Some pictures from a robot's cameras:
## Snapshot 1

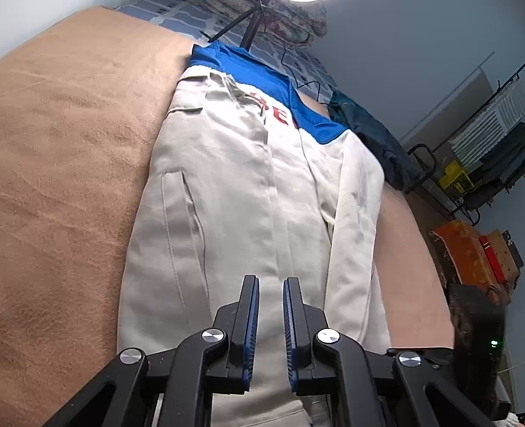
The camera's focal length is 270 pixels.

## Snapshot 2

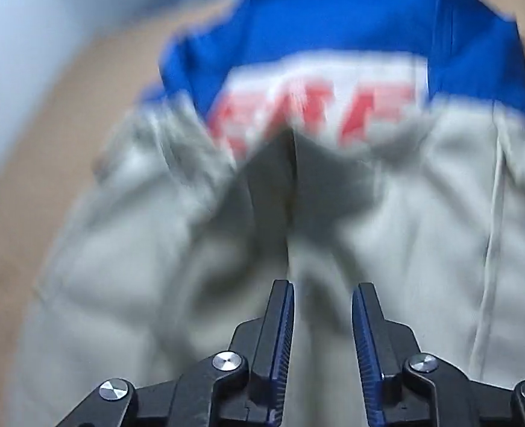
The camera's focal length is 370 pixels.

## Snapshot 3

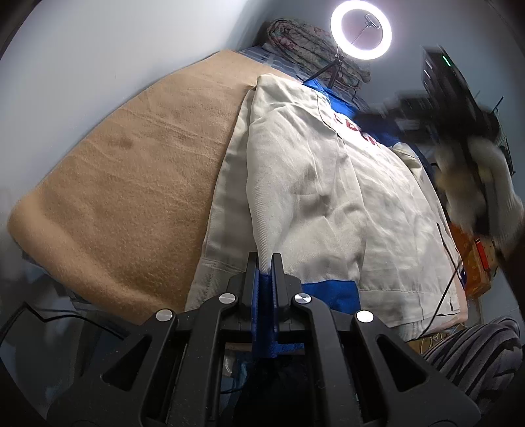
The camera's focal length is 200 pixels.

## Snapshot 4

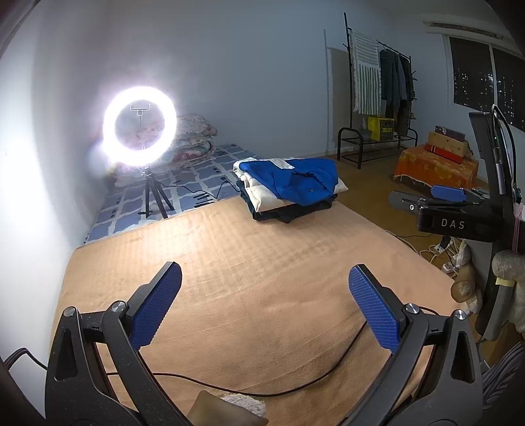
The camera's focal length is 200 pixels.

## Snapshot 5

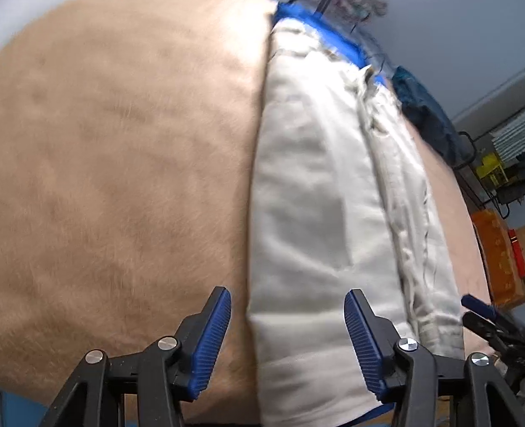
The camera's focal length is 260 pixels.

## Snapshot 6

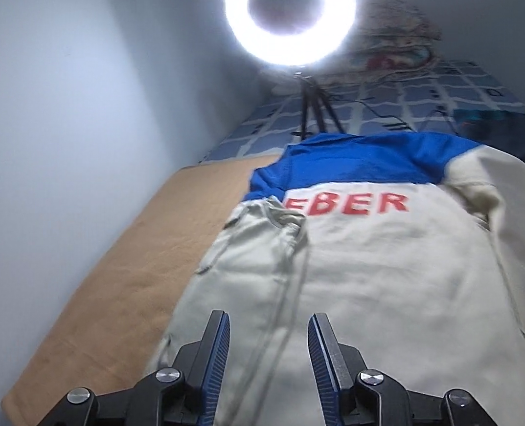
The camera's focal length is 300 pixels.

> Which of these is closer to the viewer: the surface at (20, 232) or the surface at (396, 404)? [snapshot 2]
surface at (396, 404)
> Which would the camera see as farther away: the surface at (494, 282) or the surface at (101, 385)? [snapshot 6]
surface at (101, 385)
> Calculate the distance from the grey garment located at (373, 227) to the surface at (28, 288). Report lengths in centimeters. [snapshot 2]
29.9
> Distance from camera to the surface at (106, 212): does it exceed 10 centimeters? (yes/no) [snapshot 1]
yes
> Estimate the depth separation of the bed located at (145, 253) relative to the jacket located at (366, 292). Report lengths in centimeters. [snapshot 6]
20.7
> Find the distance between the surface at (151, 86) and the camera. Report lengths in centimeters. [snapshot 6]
71.6
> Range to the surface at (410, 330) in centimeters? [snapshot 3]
18.4
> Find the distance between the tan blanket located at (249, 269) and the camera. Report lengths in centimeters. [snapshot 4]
44.7
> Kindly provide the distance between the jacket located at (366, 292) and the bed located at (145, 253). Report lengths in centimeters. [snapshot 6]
40.0
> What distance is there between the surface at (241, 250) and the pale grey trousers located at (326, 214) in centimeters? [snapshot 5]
6.8
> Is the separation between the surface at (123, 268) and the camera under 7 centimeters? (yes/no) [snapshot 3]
no
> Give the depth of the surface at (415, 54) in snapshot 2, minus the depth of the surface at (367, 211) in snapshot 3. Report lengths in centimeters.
-5.2
